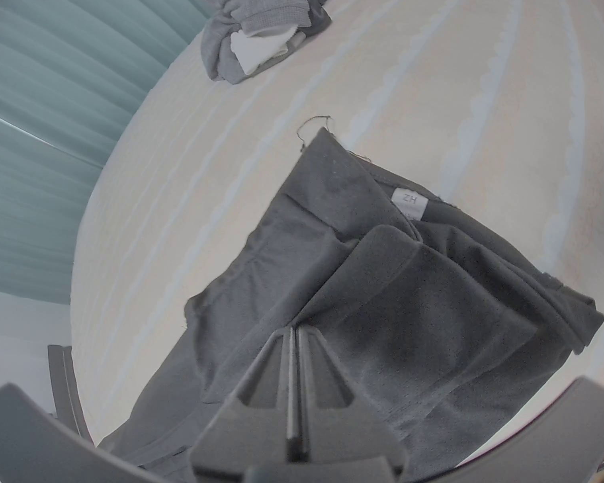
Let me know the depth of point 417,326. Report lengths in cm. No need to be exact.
9 centimeters
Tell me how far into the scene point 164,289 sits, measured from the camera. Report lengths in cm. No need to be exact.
22 centimeters
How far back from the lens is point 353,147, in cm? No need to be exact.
14 centimeters
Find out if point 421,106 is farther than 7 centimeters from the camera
yes
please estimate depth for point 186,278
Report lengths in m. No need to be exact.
0.20 meters
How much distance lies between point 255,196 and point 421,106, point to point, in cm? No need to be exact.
15 centimeters
